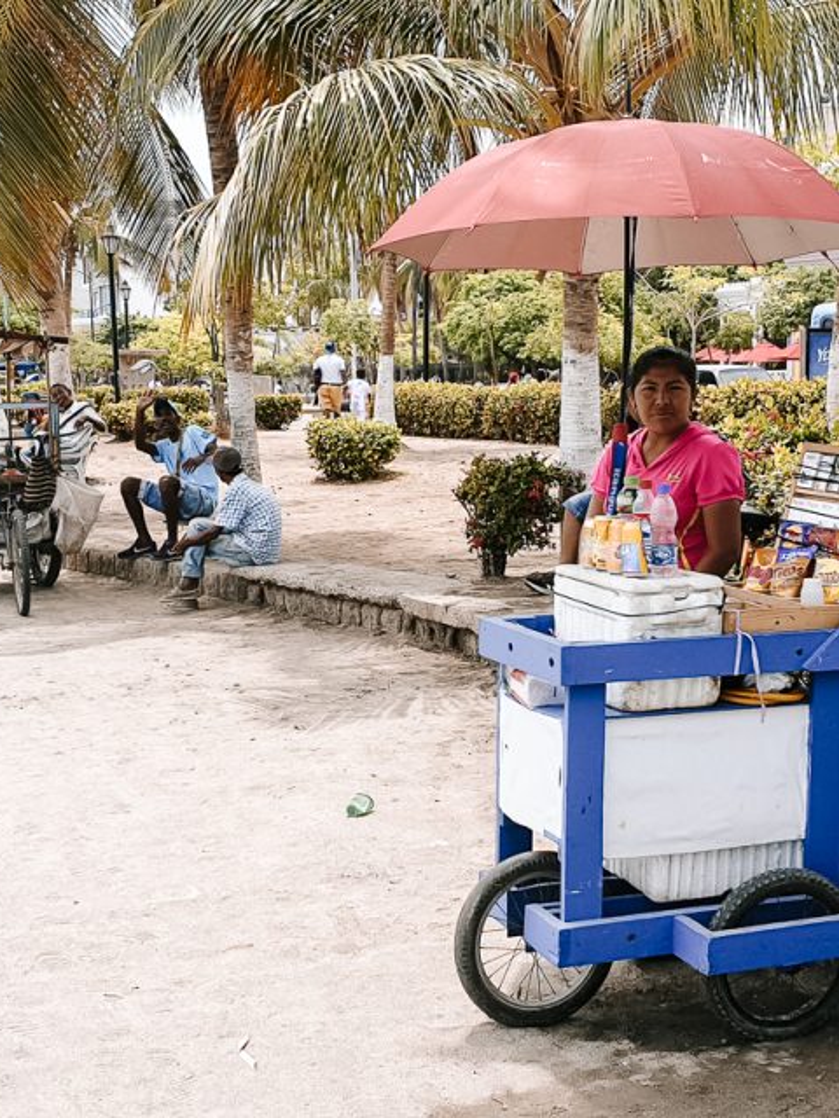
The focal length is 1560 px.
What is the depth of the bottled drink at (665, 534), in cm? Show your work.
Edges: (660, 483), (664, 575)
Real size ~ 22.9 cm
Apparent size = sqrt((664 - 660)**2 + (575 - 483)**2) = 92 px
Distance from the camera = focal length * real size / apparent size = 1560 * 22.9 / 92 = 388.3 cm
